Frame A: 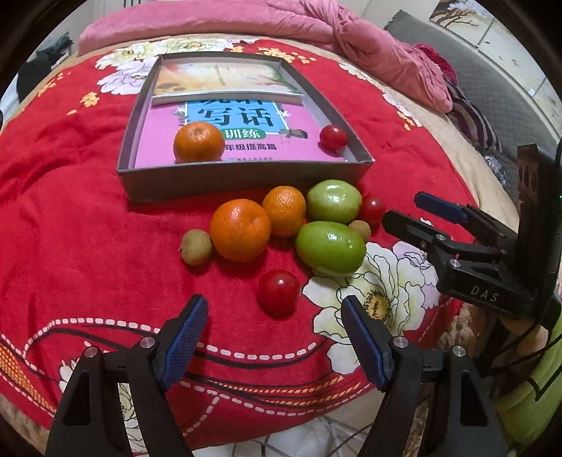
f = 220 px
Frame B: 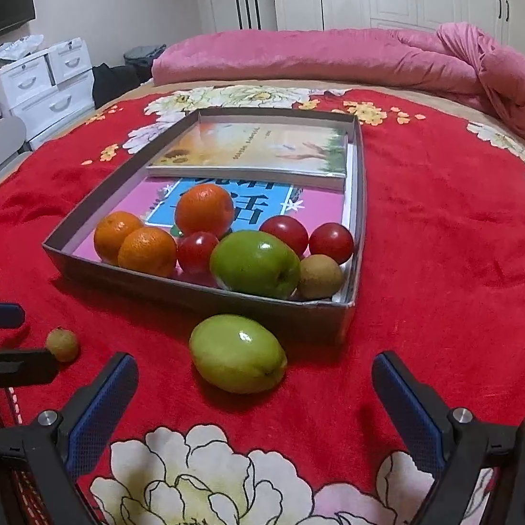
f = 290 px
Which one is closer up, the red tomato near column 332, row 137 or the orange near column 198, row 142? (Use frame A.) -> the orange
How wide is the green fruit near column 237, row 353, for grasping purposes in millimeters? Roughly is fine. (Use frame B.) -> 50 millimetres
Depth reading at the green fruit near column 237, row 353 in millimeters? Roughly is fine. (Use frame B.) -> 131 millimetres
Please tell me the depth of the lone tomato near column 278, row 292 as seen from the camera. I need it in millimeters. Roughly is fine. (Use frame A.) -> 134 millimetres
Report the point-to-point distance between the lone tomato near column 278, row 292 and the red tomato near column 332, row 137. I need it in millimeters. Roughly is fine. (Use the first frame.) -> 174 millimetres
